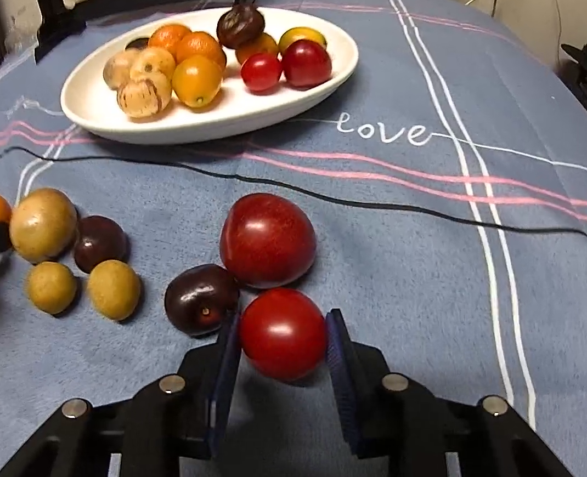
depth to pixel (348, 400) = 0.079 m.
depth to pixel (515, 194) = 0.179 m.
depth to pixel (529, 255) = 0.155 m.
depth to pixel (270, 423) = 0.117 m.
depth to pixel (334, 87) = 0.205 m.
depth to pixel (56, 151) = 0.213 m.
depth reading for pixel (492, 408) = 0.063 m.
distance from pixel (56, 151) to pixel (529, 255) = 0.334 m.
